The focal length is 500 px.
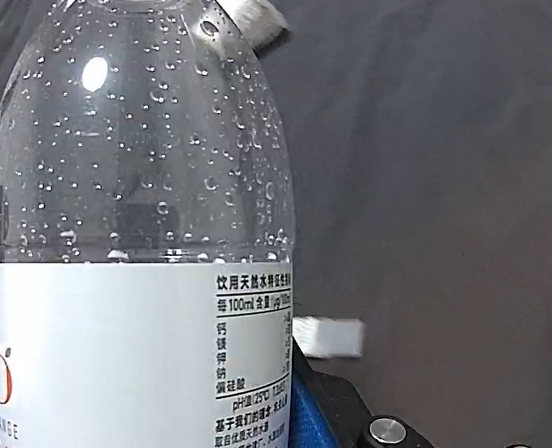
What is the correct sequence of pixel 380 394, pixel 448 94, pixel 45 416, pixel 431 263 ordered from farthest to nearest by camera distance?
pixel 448 94 > pixel 431 263 > pixel 380 394 > pixel 45 416

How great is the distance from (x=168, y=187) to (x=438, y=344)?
0.217 m

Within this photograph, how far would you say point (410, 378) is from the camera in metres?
0.241

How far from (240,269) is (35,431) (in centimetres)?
3.7

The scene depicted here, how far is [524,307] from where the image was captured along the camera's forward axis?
23.8 cm

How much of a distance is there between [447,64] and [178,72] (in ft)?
1.040

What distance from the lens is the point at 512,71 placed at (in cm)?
31.2

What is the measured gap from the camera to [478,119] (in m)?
0.305

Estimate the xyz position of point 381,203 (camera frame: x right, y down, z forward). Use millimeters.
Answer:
(65, -12, 301)

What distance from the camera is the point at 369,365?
25.2cm

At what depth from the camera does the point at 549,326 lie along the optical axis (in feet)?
0.747

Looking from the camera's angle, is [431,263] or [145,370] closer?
[145,370]

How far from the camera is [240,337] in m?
0.068

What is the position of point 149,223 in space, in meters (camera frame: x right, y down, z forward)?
(-0.016, 0.000, 0.063)

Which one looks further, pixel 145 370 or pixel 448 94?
pixel 448 94

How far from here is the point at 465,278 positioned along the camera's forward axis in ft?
0.846

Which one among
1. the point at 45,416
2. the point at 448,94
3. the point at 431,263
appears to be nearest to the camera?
the point at 45,416

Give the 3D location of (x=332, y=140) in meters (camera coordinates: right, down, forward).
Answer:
(0.040, -0.056, 0.339)

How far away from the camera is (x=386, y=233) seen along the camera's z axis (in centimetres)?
28.8

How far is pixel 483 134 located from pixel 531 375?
15.0 cm

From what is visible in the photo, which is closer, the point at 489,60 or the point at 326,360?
the point at 326,360

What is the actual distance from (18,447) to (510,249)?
0.845 ft

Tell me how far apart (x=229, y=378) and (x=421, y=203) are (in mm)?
245
